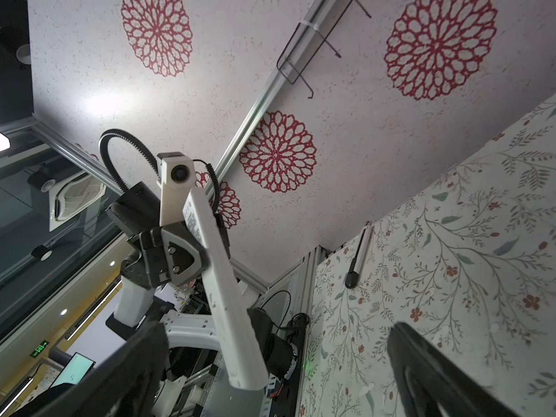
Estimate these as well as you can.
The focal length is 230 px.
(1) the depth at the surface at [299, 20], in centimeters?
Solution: Somewhere near 43.5 cm.
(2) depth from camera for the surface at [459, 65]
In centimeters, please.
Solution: The depth is 41.9 cm.
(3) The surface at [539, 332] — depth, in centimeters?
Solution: I'd estimate 22.4 cm.
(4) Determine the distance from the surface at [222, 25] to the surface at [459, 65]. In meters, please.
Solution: Roughly 0.460 m.
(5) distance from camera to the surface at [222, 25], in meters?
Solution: About 0.469 m.
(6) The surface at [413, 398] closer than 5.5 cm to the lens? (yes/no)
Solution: no
